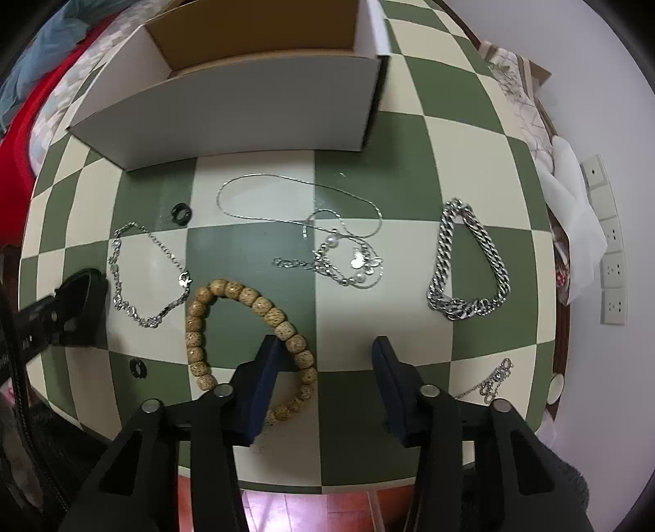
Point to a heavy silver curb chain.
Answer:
(471, 270)

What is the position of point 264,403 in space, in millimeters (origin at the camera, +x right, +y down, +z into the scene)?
(-23, 46, 83)

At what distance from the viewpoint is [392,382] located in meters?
0.083

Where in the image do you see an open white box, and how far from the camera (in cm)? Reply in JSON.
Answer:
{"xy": [229, 107], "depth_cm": 9.4}

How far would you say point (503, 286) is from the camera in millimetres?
128

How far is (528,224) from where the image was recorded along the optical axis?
135 mm

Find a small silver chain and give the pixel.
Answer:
[493, 379]

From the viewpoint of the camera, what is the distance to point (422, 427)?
63 millimetres

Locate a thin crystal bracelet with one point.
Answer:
(147, 274)

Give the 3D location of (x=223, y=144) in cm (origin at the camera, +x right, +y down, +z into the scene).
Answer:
(-6.1, -8.0, 12.7)

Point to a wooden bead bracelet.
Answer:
[242, 327]

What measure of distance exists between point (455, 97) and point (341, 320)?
7.59 inches

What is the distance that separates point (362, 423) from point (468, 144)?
0.194m

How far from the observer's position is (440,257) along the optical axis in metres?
0.130

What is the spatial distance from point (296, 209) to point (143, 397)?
16.0 centimetres

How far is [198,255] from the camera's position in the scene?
13.2 centimetres

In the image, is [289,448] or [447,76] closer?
[289,448]

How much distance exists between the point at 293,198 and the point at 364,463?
0.162 m

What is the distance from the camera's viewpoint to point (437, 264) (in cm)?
13.0

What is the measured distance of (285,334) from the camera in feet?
0.404
